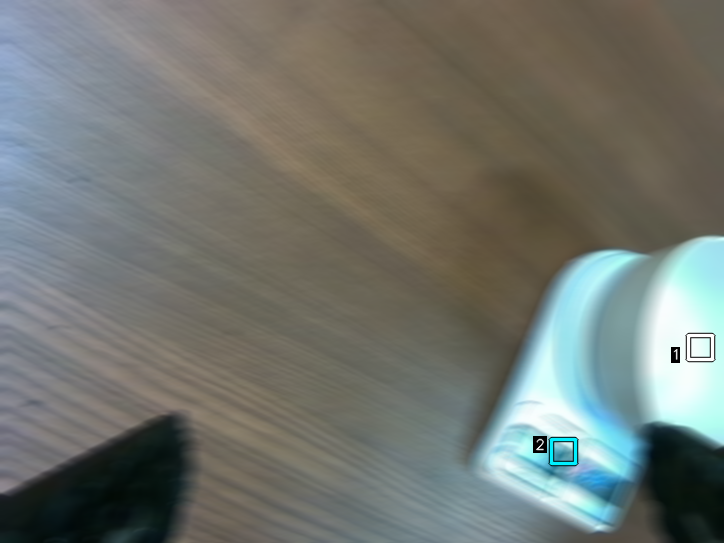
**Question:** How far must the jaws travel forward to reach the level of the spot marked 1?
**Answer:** ~10.9 inches

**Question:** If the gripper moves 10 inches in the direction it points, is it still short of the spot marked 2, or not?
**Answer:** No

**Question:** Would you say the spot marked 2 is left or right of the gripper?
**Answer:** Right

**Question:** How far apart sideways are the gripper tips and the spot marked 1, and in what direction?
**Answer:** Right: 9.2 inches

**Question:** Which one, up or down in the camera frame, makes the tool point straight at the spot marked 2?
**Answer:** Down

